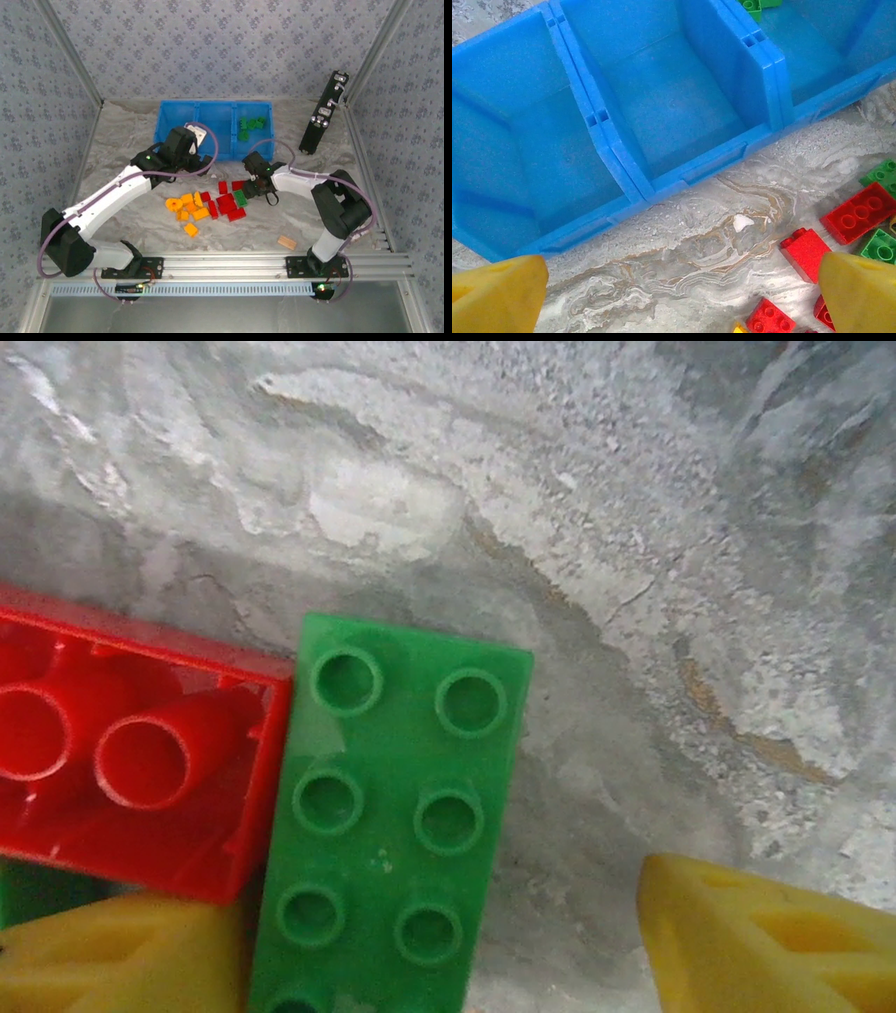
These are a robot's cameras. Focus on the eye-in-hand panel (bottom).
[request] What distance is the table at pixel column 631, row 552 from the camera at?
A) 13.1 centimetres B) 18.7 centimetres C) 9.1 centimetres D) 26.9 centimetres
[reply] C
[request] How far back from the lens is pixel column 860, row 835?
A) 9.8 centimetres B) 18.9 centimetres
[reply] A
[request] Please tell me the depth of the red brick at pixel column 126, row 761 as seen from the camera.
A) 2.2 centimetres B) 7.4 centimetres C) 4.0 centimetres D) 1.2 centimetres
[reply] B
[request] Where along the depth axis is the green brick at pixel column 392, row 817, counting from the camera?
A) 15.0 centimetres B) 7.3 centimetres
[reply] B
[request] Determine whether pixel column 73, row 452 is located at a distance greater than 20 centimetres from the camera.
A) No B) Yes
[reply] A
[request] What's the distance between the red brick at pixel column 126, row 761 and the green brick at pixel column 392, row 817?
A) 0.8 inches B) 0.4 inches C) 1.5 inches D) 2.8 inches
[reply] C
